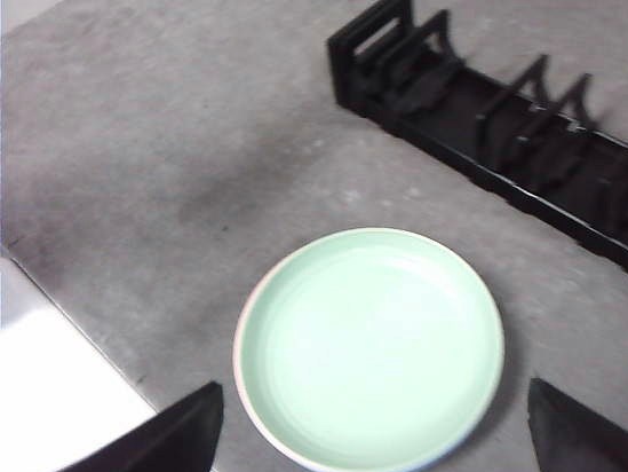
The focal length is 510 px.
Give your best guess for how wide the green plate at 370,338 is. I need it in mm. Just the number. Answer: 204
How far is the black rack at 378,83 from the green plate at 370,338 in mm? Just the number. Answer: 262
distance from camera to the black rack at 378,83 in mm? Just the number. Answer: 519
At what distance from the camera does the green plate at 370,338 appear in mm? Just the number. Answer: 426
